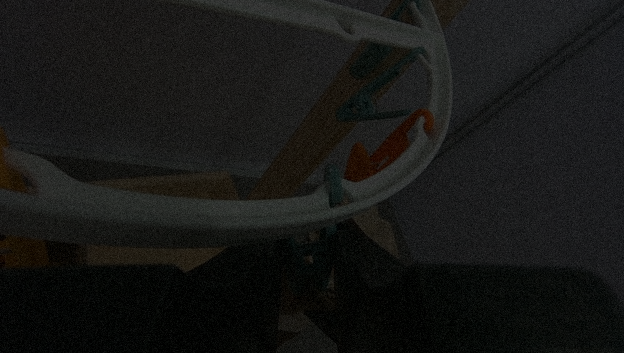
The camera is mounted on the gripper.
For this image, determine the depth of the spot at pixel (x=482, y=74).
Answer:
Approx. 624 millimeters
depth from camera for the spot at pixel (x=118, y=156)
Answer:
Approx. 540 millimeters
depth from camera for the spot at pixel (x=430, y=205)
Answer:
Approx. 789 millimeters
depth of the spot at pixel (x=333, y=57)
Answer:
Approx. 491 millimeters
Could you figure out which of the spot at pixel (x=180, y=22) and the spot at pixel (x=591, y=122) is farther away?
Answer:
The spot at pixel (x=591, y=122)
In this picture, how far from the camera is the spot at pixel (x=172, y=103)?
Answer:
Approx. 488 millimeters
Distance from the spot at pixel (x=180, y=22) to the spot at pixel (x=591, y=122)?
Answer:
Approx. 681 millimeters
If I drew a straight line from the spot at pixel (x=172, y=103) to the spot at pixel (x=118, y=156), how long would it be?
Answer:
Approx. 149 millimeters
